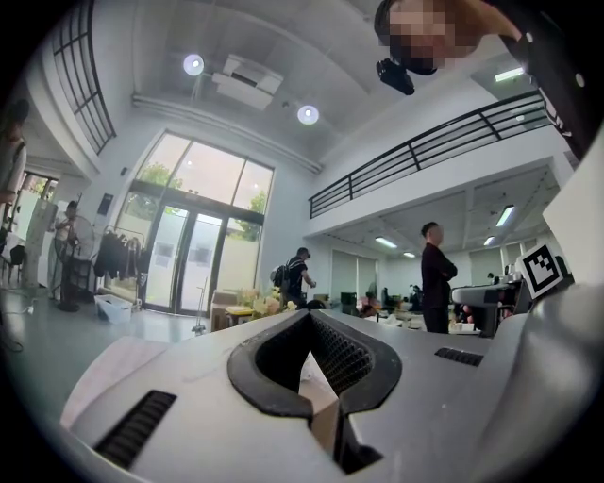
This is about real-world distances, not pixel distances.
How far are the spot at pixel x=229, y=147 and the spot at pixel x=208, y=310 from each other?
4.24 meters
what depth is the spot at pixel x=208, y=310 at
2.58 meters
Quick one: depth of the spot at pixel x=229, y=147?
3.35 meters
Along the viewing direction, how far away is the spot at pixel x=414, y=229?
3.50 meters
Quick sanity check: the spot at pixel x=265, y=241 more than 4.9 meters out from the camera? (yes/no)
no
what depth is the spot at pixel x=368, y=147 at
3.00 meters
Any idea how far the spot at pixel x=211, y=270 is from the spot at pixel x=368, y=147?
4.71 meters
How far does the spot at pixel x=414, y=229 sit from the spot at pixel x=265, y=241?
4.14 meters
